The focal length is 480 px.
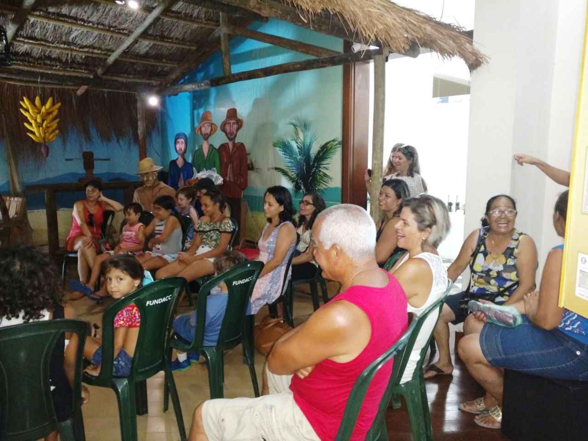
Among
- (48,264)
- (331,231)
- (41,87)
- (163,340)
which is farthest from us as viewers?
(41,87)

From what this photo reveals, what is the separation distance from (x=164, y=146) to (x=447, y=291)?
814 cm

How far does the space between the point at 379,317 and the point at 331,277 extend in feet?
0.80

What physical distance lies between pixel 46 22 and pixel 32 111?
70.5 inches

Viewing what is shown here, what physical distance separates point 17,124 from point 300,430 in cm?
792

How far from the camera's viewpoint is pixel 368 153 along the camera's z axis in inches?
253

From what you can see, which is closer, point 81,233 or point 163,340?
point 163,340

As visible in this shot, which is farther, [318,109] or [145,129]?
[145,129]

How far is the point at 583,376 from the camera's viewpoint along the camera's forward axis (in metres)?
2.17

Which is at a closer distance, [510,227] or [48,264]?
[48,264]

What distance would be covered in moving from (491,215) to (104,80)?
6.42 metres

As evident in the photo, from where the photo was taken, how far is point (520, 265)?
2.89m

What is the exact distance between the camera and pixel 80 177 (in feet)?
28.3

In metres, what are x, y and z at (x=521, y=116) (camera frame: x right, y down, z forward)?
(1.71, -0.78, 3.61)

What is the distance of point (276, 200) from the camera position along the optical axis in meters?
3.56

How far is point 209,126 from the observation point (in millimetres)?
7801

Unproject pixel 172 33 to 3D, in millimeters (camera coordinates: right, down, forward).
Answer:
(-1771, -2736, 7031)

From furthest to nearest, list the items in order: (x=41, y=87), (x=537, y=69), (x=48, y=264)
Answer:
1. (x=41, y=87)
2. (x=537, y=69)
3. (x=48, y=264)

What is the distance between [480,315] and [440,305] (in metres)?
0.71

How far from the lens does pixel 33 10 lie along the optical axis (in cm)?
573

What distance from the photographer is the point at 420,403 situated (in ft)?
6.85

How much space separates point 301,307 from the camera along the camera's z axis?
4.72 meters

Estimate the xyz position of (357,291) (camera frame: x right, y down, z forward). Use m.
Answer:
(0.20, 0.22, 1.48)
